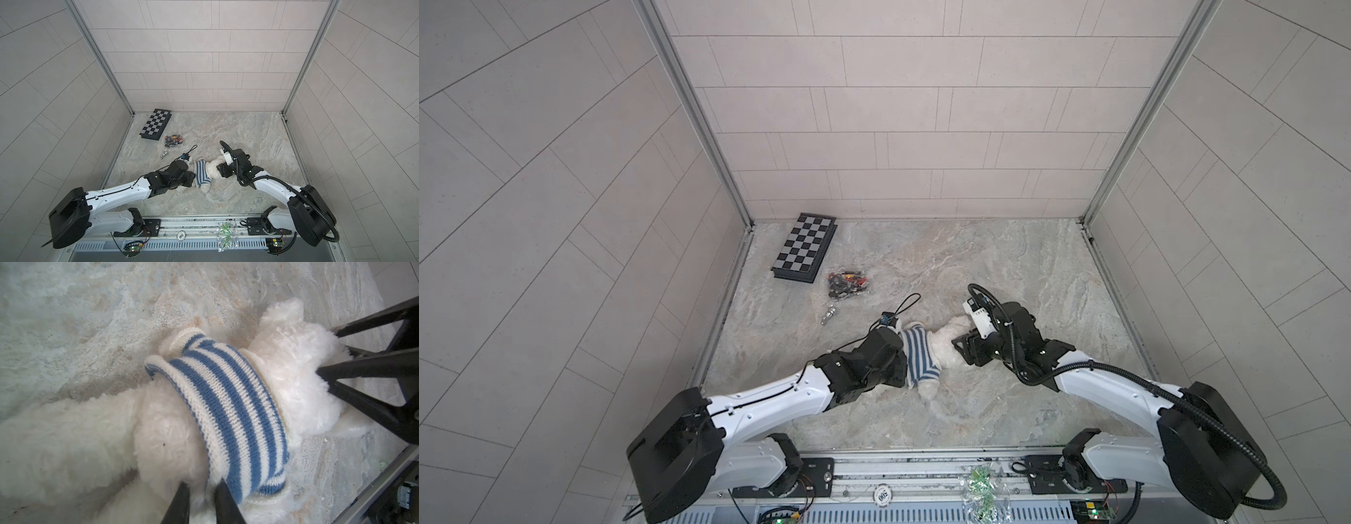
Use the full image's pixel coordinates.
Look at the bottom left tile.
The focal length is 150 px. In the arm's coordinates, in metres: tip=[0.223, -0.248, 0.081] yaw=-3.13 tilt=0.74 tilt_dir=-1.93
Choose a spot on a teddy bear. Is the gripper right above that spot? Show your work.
Teddy bear: pixel (163, 434)
Going straight down, the gripper lands at: (201, 486)
Error right in the image ≈ -0.025 m
Error up in the image ≈ 0.030 m
Image right, in the arm's axes = (cos(yaw), sin(yaw)) = (cos(-3.13), sin(-3.13)) = (-1.000, -0.012)
Image up, in the arm's axes = (-sin(yaw), cos(yaw)) = (0.012, -1.000)
Move = error right × image right + error up × image up = -0.025 × (-1.000, -0.012) + 0.030 × (0.012, -1.000) = (0.025, -0.030) m
Target = tip + move = (0.223, -0.248) + (0.025, -0.030) = (0.248, -0.278) m
Distance to move = √(0.025² + (-0.030)²) = 0.039 m
Lined up (within 0.02 m)? 0.039 ≥ 0.02, so no
